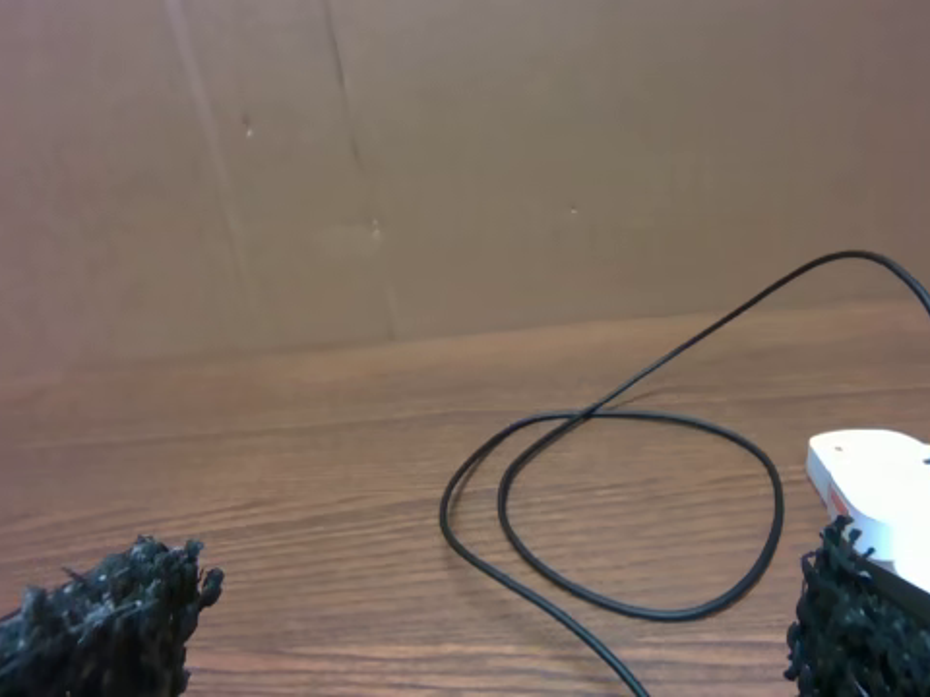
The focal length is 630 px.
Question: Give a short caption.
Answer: Black cable on a wood-grain surface

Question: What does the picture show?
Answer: A thin black cable lies looped on a brown wood-grain surface near a white object, with two rough dark gripper tips at the lower corners and a plain brownish panel behind.

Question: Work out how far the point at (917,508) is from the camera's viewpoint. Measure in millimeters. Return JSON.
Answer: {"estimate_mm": 280}

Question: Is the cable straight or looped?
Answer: It is loosely looped and crosses over itself.

